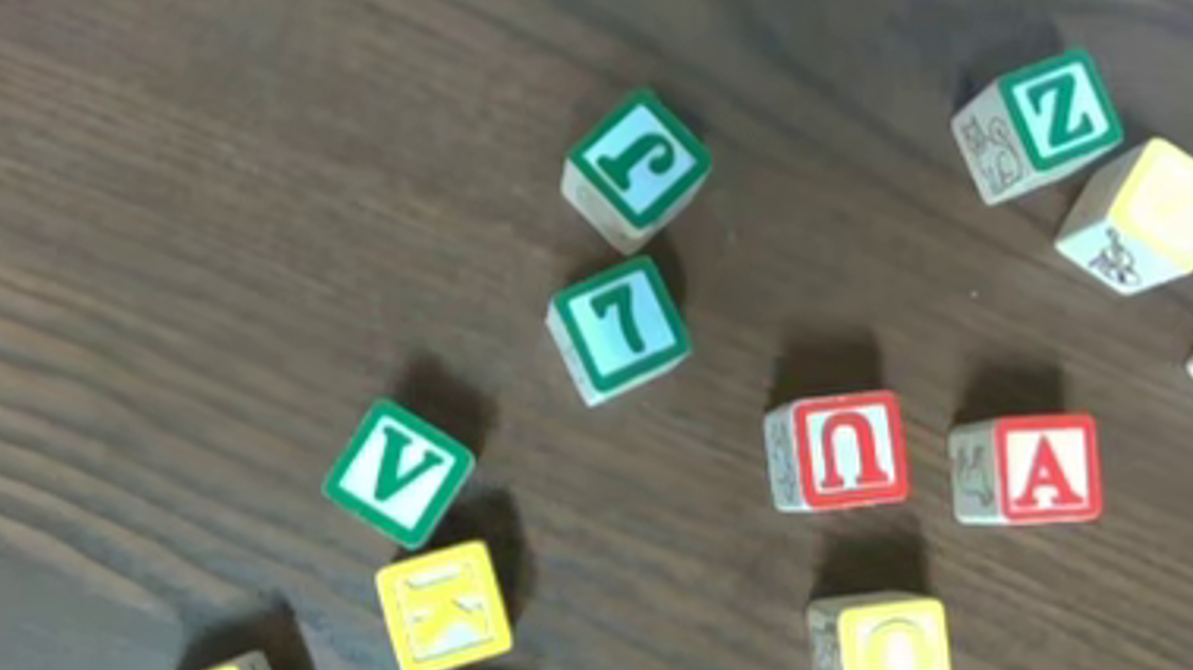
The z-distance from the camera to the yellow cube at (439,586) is 270 mm.
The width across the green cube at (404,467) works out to 30 mm.
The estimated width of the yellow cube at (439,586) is 30 mm.
